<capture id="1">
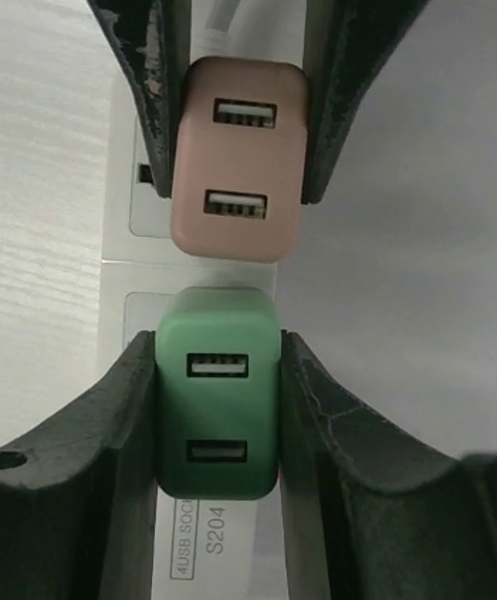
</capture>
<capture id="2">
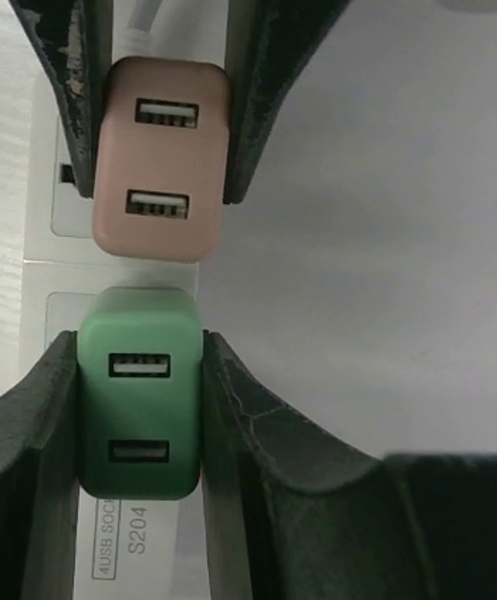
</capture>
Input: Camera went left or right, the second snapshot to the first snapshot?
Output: left
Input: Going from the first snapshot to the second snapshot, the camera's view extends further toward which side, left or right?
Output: right
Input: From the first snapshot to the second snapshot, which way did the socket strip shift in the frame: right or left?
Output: left
